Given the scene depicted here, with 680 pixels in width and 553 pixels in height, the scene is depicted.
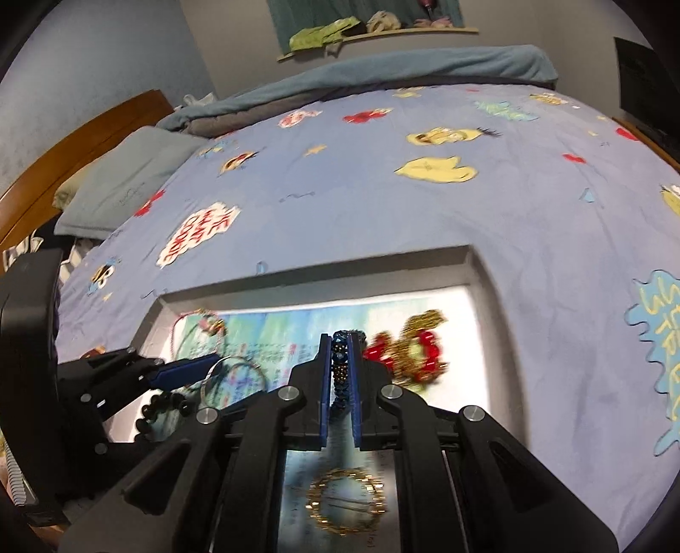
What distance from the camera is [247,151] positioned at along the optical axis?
617 mm

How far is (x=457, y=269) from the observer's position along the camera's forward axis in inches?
5.90

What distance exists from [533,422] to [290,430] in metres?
0.12

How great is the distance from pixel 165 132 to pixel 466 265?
1333mm

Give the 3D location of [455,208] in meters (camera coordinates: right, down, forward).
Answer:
(0.112, -0.066, 0.222)

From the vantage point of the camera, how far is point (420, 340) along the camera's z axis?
0.448 feet

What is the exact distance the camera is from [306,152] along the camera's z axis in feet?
1.51

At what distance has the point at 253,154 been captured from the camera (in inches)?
22.74

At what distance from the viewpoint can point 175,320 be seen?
0.24 meters

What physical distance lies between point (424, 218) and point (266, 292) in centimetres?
15.2

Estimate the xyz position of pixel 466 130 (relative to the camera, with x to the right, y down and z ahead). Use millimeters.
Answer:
(220, -252, 353)

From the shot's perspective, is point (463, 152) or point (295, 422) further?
point (463, 152)

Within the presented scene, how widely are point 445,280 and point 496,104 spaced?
595 millimetres

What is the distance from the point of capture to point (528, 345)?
0.390 ft

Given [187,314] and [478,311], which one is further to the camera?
[187,314]

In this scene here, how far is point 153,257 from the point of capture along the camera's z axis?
0.37m

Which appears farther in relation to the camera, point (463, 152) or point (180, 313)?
point (463, 152)

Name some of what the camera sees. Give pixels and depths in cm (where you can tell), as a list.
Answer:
- blue beaded bracelet [340, 373]
- pillow [123, 186]: 63.9 cm
